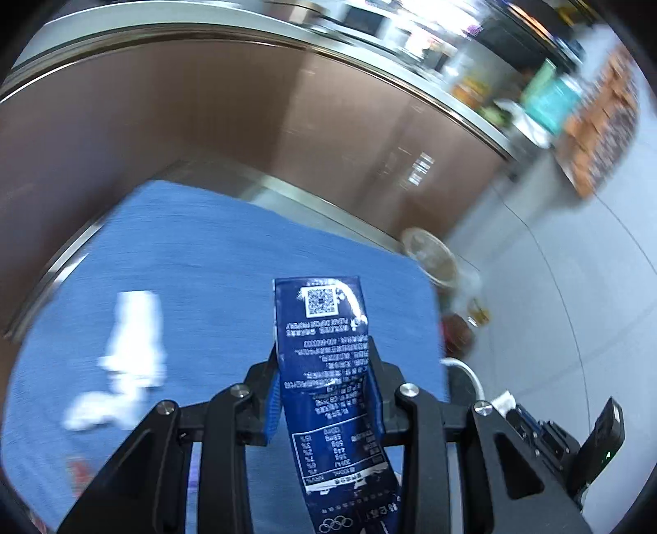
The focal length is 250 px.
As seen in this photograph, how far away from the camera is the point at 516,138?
588mm

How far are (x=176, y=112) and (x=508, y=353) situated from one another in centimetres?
104.1

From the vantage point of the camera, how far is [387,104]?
2.447 ft

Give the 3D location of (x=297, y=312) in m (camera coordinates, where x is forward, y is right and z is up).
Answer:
(0.096, -0.011, -0.014)

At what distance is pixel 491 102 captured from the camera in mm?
862

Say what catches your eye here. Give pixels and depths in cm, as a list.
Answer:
- dark blue milk carton (329,362): 9.4 cm
- blue cloth-covered table (205,255): 31.7 cm

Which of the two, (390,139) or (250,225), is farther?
(390,139)

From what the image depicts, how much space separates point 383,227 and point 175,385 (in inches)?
42.48

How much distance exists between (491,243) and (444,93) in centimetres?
59.4

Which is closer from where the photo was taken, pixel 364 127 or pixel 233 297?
pixel 233 297

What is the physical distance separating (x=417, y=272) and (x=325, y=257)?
0.622 feet

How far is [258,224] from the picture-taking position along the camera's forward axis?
38.5 centimetres

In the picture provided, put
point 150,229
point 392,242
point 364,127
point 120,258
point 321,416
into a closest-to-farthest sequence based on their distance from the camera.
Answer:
point 321,416
point 120,258
point 150,229
point 364,127
point 392,242

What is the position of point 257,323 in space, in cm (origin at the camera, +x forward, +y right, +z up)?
(29.1, -8.2, -5.6)

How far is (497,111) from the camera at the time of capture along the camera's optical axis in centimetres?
71.9

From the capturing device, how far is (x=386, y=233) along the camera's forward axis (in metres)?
1.16

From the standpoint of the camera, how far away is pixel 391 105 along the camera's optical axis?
0.75 meters

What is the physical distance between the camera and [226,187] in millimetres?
772
